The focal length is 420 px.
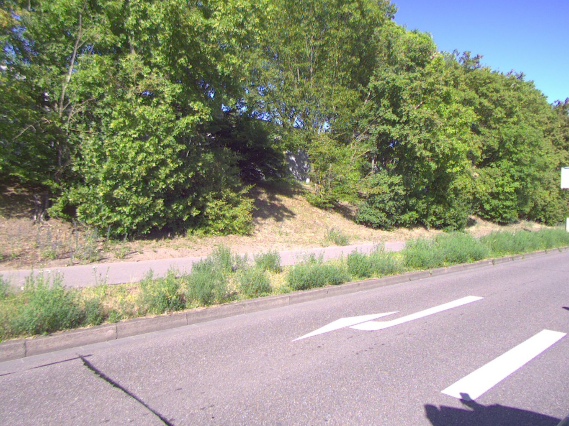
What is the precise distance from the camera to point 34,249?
8.51 m

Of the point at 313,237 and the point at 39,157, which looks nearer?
the point at 39,157

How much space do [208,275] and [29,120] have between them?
551 centimetres

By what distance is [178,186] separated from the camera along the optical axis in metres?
11.8

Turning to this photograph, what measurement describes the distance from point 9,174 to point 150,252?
3.81 meters

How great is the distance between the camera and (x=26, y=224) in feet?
30.8

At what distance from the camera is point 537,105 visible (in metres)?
31.8

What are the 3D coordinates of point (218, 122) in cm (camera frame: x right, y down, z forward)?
(-285, -371, 1756)

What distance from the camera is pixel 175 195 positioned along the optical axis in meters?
11.7

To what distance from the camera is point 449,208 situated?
22.0 metres

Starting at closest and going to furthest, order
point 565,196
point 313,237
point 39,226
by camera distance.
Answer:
point 39,226 < point 313,237 < point 565,196

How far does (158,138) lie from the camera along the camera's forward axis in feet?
34.2

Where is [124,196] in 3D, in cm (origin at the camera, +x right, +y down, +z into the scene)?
(-394, -38, 990)

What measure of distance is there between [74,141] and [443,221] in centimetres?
1789

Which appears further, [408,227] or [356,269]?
[408,227]

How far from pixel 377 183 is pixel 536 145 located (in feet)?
52.2

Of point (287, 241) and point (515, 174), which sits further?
point (515, 174)

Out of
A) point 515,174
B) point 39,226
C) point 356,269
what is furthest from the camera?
point 515,174

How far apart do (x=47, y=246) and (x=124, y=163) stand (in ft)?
7.86

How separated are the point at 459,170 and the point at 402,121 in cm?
484

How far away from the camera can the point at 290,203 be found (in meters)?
17.5

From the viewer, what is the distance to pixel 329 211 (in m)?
18.4

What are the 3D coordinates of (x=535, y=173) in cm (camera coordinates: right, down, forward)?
(1647, -251, 2908)
